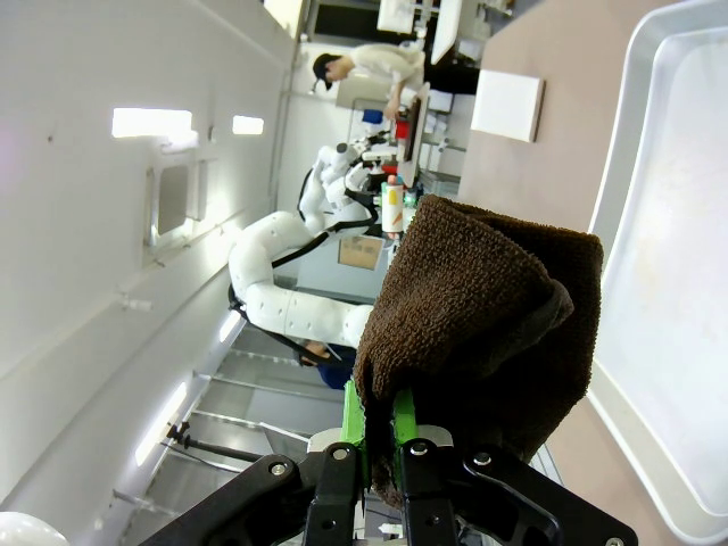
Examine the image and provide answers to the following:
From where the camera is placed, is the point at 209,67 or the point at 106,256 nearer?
the point at 106,256

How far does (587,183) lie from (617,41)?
18.1cm

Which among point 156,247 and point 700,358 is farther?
point 156,247

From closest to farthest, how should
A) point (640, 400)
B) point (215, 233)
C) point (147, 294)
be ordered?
point (640, 400)
point (147, 294)
point (215, 233)

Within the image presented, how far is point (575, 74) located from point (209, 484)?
3474 millimetres

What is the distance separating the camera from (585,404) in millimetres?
371

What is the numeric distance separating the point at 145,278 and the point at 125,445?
1.25 metres

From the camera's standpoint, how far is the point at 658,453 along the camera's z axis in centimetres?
23.5

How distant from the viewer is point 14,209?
135.2 centimetres

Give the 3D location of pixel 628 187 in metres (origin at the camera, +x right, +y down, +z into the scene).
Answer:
(0.255, -0.090, 0.337)

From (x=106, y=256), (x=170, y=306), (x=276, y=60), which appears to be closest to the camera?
(x=106, y=256)

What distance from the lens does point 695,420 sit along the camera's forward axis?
0.21 metres

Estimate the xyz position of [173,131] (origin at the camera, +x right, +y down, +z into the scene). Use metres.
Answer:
(-1.410, -1.099, 2.716)

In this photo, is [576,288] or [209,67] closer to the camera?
[576,288]

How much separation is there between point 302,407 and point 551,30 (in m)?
4.02

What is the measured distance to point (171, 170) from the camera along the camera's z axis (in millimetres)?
2817

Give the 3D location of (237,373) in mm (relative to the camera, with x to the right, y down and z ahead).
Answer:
(-1393, 1027, 4344)

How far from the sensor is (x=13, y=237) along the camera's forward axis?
1378mm

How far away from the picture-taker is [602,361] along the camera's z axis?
13.92 inches

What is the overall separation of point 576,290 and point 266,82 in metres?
5.03

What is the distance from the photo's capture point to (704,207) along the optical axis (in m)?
0.23

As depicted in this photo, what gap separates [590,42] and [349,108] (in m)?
5.34

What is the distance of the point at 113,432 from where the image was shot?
2.35 meters
